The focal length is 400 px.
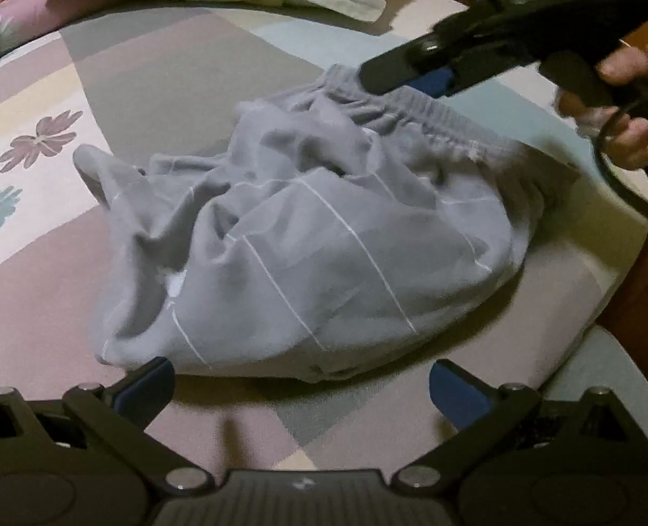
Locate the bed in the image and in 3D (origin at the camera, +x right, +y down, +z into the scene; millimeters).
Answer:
[212, 70], at (-128, -226, 412)

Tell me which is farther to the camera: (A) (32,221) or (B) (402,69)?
(A) (32,221)

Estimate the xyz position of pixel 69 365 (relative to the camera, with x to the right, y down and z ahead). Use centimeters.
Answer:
(-15.1, 6.1, 19.6)

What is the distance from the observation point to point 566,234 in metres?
0.28

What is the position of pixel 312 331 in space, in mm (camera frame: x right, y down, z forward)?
(-5, 29, 167)

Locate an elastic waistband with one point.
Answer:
(439, 123)

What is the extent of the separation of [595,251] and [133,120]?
442mm

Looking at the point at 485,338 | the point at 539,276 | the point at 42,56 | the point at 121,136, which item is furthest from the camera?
the point at 42,56

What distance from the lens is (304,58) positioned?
0.43 meters

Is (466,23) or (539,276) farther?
(539,276)

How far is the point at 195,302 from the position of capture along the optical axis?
0.15 meters

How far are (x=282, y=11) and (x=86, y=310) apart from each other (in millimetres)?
547

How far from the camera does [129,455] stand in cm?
6.3

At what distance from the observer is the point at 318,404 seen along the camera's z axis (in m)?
0.20

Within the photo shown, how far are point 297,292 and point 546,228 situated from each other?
22.5cm

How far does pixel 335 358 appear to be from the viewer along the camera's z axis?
0.18 m

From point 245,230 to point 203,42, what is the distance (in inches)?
17.45

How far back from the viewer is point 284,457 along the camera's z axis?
17.8 cm

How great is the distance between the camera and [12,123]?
36.7 cm

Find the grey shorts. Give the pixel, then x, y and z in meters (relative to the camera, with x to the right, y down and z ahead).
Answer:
[307,239], at (-0.007, -0.009, 0.163)
